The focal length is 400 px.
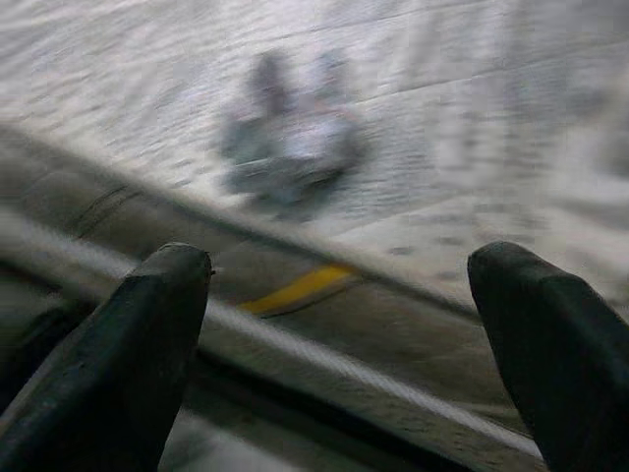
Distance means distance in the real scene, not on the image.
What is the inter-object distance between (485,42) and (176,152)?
0.855 ft

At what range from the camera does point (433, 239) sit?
0.707 ft

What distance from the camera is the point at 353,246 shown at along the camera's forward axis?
0.214 m

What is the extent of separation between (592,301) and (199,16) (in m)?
0.387

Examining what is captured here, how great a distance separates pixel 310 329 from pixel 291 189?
3.29 inches

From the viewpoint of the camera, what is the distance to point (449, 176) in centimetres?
24.0

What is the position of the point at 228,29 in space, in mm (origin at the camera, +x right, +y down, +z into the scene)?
(-73, -177, 345)

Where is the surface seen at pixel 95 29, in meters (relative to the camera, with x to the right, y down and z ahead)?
(-0.190, -0.179, 0.351)

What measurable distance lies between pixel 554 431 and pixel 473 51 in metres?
0.318

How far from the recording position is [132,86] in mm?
301

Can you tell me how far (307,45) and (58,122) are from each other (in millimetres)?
194

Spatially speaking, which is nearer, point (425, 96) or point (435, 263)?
point (435, 263)

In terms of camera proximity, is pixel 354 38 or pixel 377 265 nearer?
pixel 377 265

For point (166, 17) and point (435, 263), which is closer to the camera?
point (435, 263)

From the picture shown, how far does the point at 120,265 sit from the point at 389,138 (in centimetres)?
20.8

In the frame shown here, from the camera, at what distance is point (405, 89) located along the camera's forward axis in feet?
0.953

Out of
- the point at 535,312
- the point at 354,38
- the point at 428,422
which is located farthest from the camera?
the point at 354,38

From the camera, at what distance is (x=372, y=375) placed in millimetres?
239

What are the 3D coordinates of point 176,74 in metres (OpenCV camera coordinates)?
(-0.106, -0.123, 0.309)

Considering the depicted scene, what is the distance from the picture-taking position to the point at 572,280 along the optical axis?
74 millimetres

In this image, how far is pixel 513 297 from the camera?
0.083 meters

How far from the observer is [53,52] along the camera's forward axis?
0.332 metres

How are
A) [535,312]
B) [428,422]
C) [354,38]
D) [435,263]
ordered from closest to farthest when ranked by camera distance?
1. [535,312]
2. [435,263]
3. [428,422]
4. [354,38]
